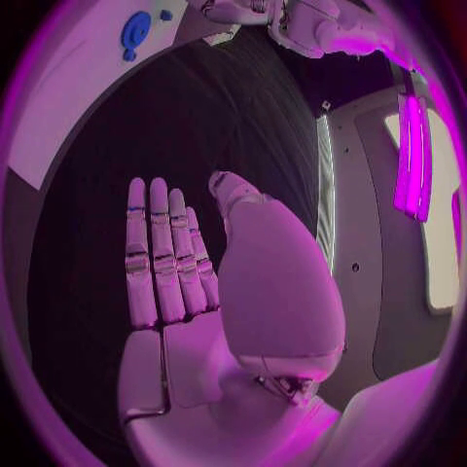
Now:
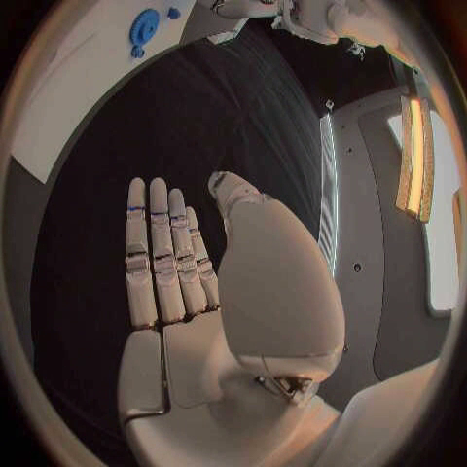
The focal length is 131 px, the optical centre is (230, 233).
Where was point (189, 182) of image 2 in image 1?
[188, 182]
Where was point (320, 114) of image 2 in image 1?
[317, 115]
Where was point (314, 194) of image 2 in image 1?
[312, 194]
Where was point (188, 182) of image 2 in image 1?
[187, 182]
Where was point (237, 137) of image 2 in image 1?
[234, 138]
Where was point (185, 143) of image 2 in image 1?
[181, 144]
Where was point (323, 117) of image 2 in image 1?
[320, 118]
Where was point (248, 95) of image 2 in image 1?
[245, 96]
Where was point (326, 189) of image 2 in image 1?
[323, 189]
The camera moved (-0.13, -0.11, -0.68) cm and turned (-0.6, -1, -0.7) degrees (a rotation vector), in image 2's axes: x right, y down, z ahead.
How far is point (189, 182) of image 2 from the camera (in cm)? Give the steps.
In image 1: (188, 182)
Lens distortion: too large to triangulate
Estimated depth ≈ 56.8 cm
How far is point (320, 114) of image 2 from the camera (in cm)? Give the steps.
In image 1: (317, 115)
Lens distortion: too large to triangulate
Estimated depth ≈ 171.5 cm
